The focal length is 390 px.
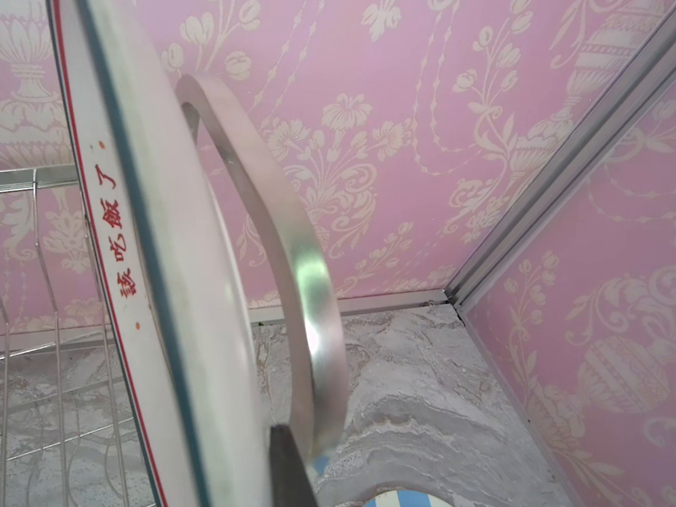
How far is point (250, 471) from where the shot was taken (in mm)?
64

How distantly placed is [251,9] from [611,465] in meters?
0.653

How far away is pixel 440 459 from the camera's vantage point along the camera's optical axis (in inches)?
21.16

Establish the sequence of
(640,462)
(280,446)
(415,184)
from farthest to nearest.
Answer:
(640,462) → (415,184) → (280,446)

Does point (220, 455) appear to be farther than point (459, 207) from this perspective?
No

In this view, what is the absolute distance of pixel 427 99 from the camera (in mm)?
423

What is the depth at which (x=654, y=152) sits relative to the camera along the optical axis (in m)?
0.514

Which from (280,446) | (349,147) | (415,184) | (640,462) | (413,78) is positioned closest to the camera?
(280,446)

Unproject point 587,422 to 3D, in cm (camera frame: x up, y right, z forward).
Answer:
(-20.3, 31.3, 61.2)

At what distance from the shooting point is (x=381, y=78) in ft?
1.254

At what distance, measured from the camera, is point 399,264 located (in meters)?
0.645

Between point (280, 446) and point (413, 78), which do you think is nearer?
point (280, 446)

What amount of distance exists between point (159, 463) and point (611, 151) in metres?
0.589

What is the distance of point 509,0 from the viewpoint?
0.375m

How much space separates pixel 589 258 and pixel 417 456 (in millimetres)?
322

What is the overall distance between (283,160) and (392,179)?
0.147 meters

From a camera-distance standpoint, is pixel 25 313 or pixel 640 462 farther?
pixel 640 462

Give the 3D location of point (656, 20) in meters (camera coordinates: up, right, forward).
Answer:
(0.222, 0.312, 0.462)

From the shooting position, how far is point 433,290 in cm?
73.4

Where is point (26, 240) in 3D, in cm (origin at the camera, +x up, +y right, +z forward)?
(1.2, -32.6, 35.0)

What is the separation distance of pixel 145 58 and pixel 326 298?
7.0cm

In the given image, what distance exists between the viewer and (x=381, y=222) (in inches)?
21.59

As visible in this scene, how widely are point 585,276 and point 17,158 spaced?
0.671 metres
